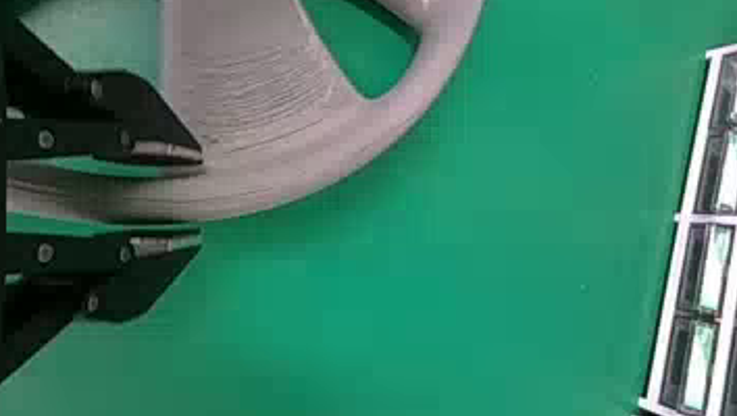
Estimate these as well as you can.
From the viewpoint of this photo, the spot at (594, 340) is 33.8 cm away.
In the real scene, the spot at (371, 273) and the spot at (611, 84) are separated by 25.0 cm, point to point.
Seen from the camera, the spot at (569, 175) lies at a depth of 32.2 cm.
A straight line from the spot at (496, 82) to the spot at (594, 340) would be 21.0 cm long.
